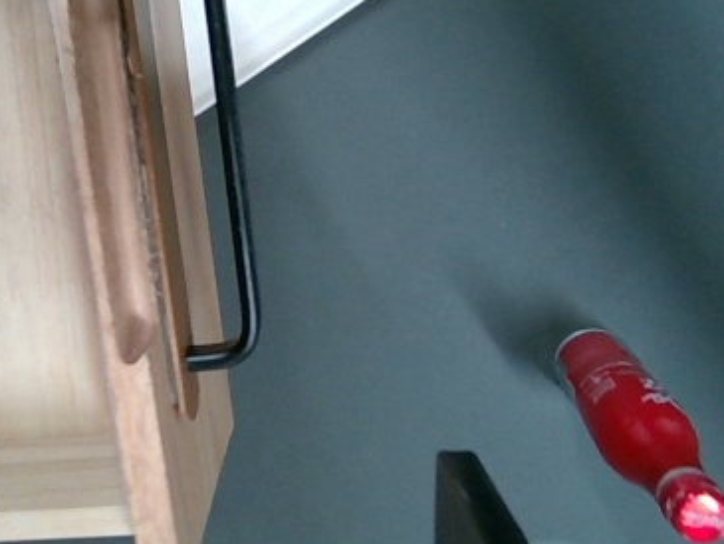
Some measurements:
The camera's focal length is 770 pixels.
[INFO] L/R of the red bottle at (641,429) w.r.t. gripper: right
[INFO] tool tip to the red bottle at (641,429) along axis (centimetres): 24.6
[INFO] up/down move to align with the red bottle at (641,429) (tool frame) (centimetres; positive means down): 10.2
